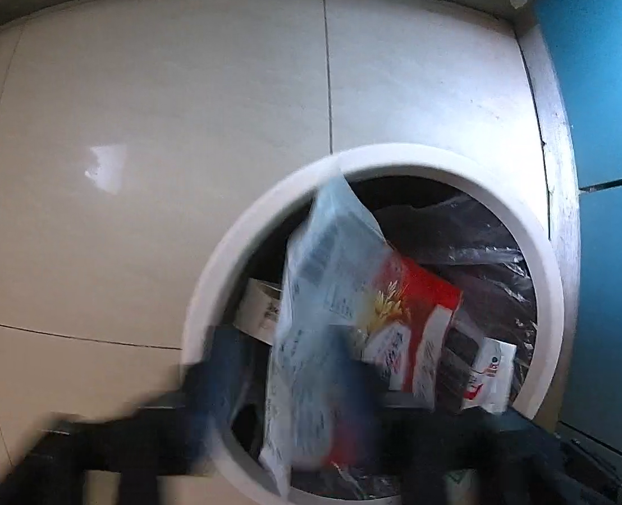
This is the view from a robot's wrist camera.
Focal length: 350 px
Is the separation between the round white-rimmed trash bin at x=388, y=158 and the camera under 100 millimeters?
no
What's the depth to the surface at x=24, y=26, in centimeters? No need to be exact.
Around 38 centimeters.
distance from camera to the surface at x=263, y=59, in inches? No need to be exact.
Around 18 inches.
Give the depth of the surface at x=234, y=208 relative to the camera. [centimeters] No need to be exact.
The depth is 44 centimeters.
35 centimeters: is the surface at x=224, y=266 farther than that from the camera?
no
